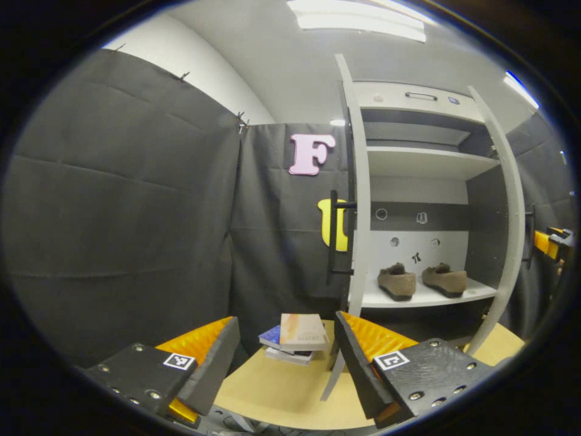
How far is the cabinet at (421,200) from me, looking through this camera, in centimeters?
Approx. 64.7 cm.
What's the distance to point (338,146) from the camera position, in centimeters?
Approx. 119.4 cm.
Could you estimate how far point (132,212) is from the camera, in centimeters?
Approx. 53.3 cm.
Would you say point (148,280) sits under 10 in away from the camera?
No.
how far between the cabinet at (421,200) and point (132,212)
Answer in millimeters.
Approx. 1109 mm.
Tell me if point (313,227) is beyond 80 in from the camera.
No.
